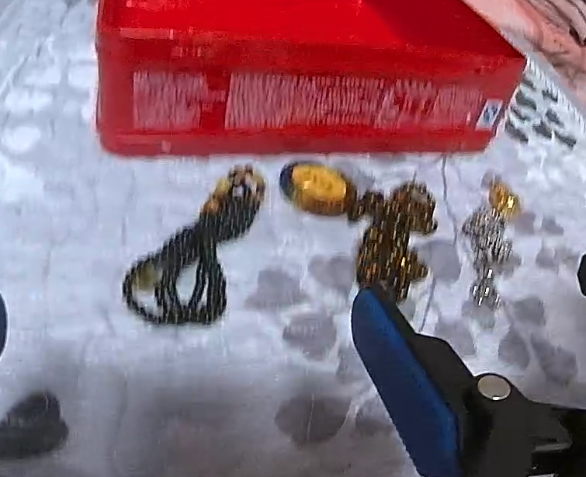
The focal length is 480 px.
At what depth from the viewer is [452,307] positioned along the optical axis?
8.24 inches

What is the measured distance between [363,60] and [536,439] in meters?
0.186

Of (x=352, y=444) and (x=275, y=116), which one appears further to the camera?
(x=275, y=116)

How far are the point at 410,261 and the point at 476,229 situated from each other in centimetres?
5.7

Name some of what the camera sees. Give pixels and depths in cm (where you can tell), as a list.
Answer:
- dark beaded necklace (175,271)
- bedspread (39,96): 23.5 cm
- red box (288,34)

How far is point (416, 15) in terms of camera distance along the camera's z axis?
356 millimetres

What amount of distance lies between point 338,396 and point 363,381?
12 mm

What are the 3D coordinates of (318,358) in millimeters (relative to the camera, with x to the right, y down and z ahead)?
(11, 45, 178)

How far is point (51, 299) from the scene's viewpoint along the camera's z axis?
16.4 cm

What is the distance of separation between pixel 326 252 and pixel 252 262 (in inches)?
1.36

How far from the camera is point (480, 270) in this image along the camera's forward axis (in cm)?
22.8

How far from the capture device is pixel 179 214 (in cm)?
20.8

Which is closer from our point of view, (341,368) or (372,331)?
(372,331)

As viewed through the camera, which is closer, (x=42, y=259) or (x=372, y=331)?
(x=372, y=331)

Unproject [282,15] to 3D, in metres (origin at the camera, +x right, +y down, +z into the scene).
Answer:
(-0.003, -0.184, 0.369)

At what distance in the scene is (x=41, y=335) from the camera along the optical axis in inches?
6.04

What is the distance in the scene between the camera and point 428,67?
8.97 inches

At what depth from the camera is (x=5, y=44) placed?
0.261 metres
